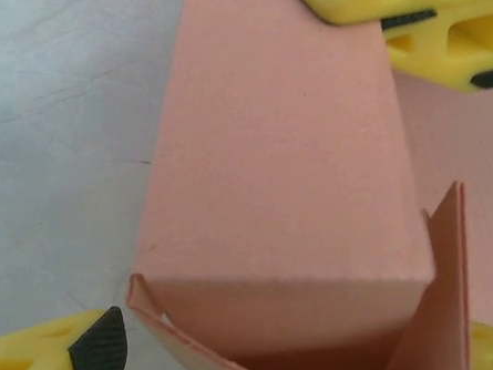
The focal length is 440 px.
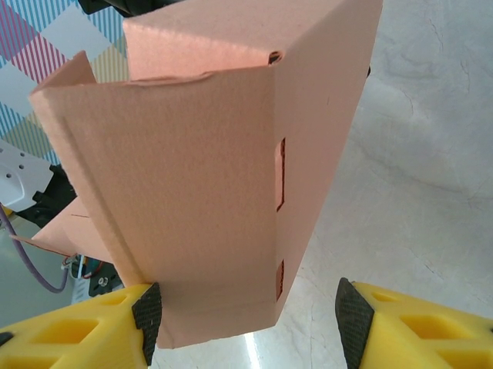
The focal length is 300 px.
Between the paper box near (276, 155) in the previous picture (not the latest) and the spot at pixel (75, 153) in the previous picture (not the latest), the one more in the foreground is the paper box near (276, 155) in the previous picture (not the latest).
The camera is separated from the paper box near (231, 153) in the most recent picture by 7 cm.
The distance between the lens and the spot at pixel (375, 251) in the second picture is 28 cm.
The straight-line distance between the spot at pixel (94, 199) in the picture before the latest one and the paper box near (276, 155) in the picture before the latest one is 13 cm.
